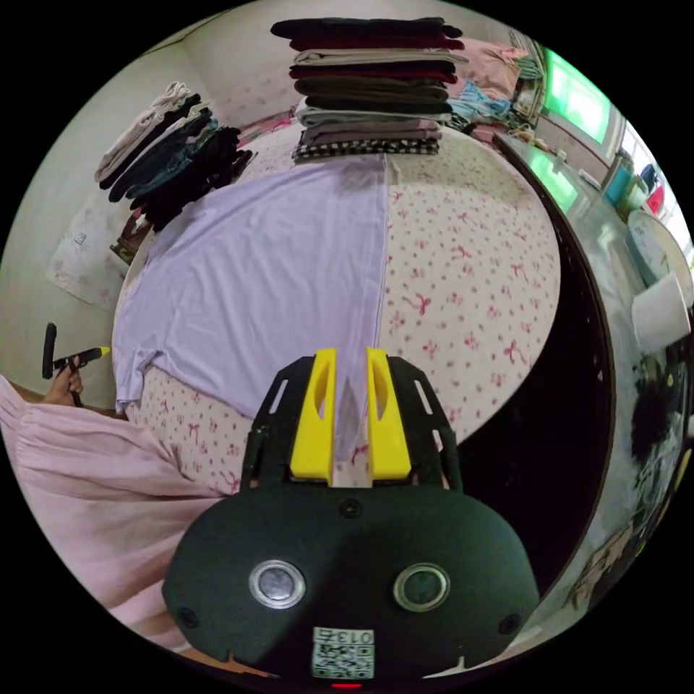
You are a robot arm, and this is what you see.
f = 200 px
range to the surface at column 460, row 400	224mm
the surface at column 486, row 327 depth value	240mm
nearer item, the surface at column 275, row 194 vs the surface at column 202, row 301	The surface at column 202, row 301
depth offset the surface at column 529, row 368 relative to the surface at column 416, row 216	-98mm
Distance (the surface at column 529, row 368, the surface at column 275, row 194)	646mm
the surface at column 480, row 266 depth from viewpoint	266mm
